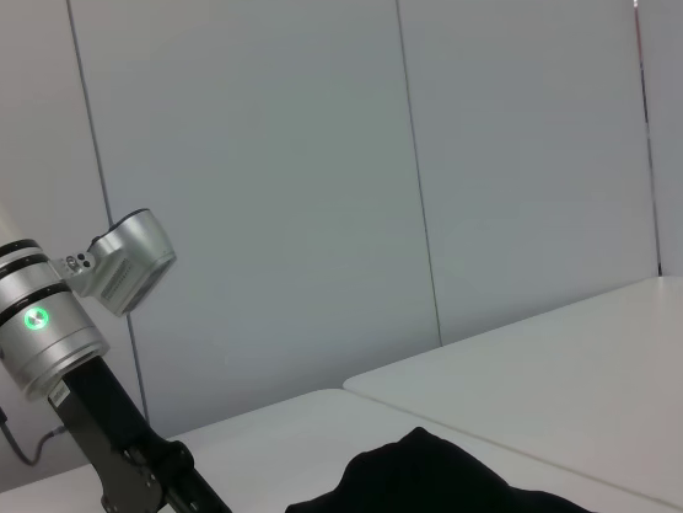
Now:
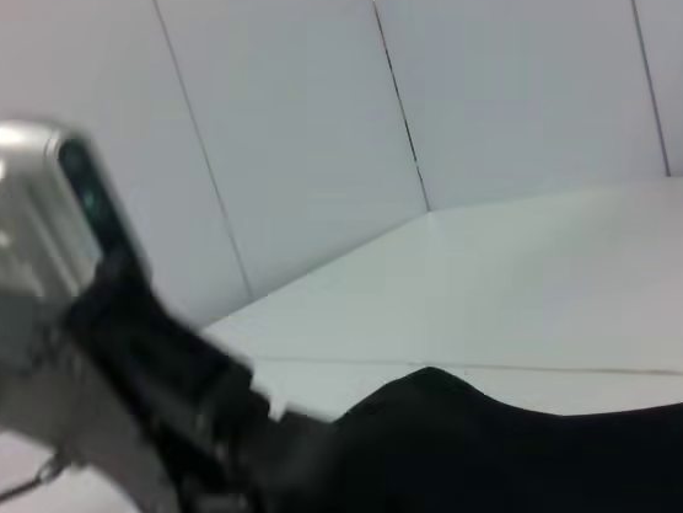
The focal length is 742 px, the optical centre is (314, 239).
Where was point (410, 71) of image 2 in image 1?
[668, 115]
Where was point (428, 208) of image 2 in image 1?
[659, 270]
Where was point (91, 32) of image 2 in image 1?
[325, 40]
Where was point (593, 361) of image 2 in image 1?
out of view
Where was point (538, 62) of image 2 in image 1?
out of view
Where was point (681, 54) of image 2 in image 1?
out of view
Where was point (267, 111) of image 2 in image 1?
[493, 140]
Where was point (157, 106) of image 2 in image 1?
[378, 123]
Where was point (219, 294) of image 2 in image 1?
[406, 329]
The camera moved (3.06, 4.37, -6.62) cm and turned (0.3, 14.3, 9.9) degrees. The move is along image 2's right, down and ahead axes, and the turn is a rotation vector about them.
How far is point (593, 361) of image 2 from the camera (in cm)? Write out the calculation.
Same point in image 1: out of view, so can't triangulate
Depth: about 52.4 cm
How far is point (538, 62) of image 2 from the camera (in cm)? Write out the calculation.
Same point in image 1: out of view, so can't triangulate
Depth: about 108.9 cm
